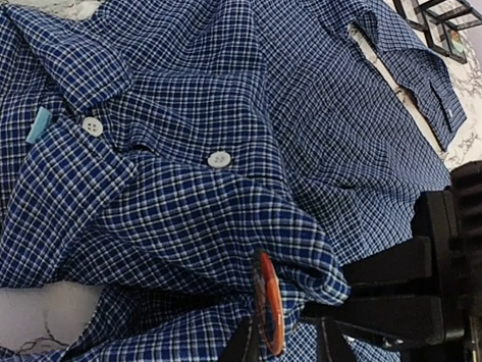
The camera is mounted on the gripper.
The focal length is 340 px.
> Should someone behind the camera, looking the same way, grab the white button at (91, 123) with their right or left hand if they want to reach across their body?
Right.
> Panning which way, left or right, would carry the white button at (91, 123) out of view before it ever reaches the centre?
Right.
